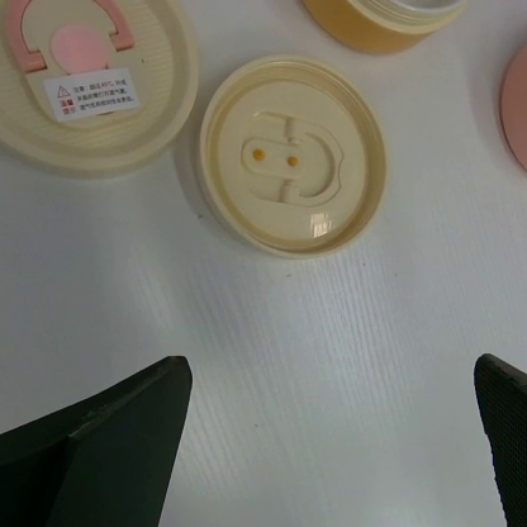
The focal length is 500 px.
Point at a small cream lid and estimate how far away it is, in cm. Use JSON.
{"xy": [294, 170], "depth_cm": 29.5}
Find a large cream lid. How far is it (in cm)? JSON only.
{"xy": [1, 47], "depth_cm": 22.5}
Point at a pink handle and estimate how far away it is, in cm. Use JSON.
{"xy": [32, 62], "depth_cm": 22.8}
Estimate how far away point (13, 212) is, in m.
0.24
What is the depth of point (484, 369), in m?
0.14
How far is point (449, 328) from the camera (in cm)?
35.2
